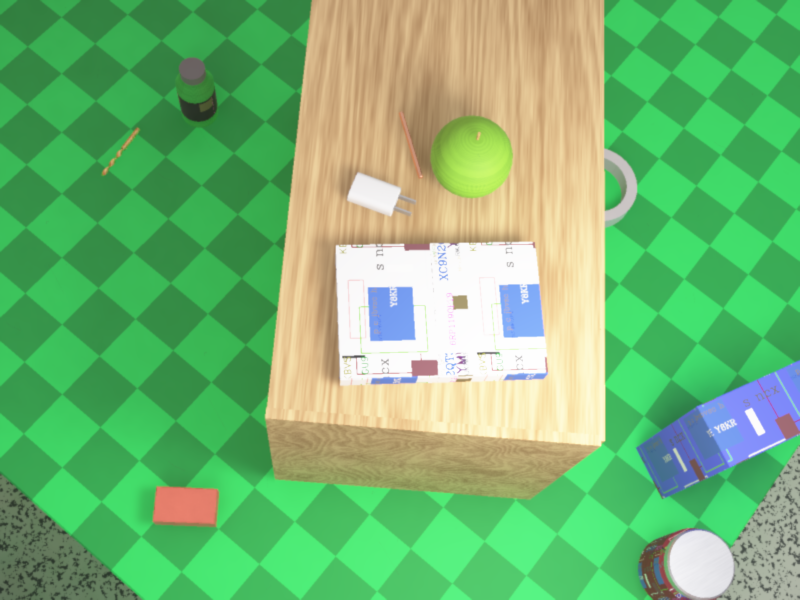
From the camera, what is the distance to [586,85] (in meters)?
1.022

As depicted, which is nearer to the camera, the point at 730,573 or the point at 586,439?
the point at 586,439

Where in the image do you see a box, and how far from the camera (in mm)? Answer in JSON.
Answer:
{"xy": [725, 431], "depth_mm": 1019}

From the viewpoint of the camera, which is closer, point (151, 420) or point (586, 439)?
point (586, 439)

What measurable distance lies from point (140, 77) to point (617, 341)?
682 mm

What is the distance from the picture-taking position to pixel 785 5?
4.749ft

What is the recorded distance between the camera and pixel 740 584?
70.86 inches

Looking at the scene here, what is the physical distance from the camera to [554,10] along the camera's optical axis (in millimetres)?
1048

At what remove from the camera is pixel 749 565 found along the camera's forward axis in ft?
5.945

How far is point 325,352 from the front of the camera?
909 mm

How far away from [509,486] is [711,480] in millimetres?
263

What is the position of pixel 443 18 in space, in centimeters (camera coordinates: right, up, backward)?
(4.3, 27.9, -103.4)

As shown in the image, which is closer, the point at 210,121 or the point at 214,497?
the point at 214,497

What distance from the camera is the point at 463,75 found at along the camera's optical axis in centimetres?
101.4

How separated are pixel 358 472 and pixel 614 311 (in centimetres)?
39.0

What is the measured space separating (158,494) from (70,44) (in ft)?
1.955

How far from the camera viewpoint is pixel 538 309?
91.9 cm

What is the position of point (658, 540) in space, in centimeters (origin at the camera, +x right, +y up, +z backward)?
(28.3, -26.3, -114.1)
